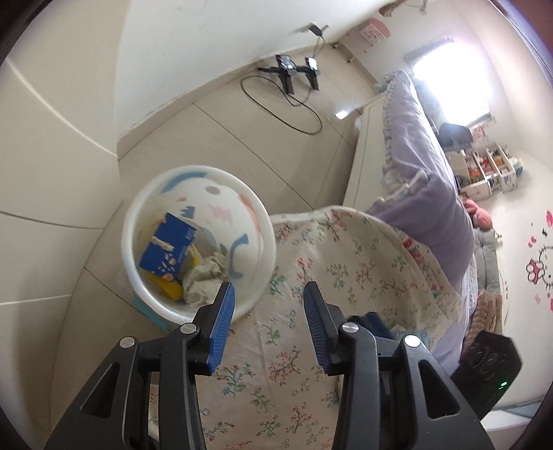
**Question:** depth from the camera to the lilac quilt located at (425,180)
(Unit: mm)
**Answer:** Around 306 mm

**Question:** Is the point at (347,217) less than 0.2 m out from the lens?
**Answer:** No

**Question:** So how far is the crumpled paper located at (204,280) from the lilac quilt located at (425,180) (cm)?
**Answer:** Around 42.3 cm

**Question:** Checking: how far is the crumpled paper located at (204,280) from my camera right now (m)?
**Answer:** Around 0.310 m

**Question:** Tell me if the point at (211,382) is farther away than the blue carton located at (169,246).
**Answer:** No

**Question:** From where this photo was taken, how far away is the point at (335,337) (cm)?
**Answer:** Around 7.0 cm

